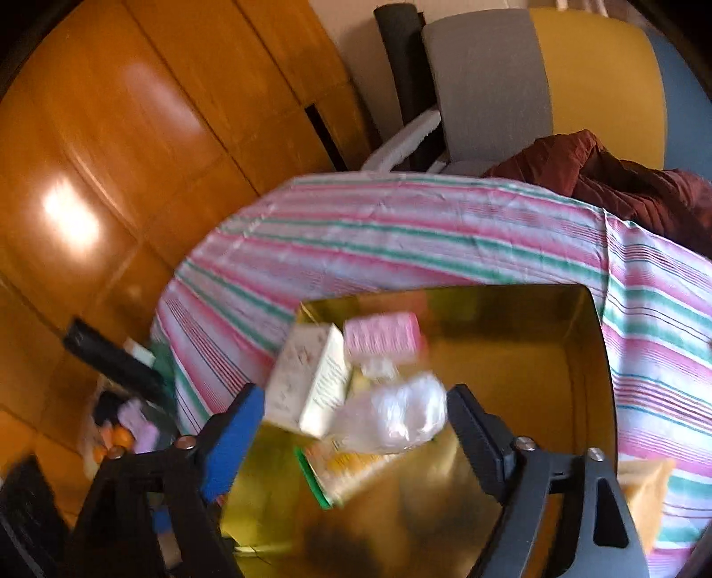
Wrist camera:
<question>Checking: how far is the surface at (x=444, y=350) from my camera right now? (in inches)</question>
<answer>9.4</answer>
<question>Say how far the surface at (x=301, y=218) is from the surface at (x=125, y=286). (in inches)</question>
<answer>22.4</answer>
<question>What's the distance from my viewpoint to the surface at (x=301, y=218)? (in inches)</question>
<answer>20.4</answer>
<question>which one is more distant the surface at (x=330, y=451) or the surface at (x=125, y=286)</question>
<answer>surface at (x=125, y=286)</answer>
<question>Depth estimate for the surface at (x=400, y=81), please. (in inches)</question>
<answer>28.6</answer>
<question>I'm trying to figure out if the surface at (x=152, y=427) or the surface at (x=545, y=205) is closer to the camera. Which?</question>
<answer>surface at (x=545, y=205)</answer>
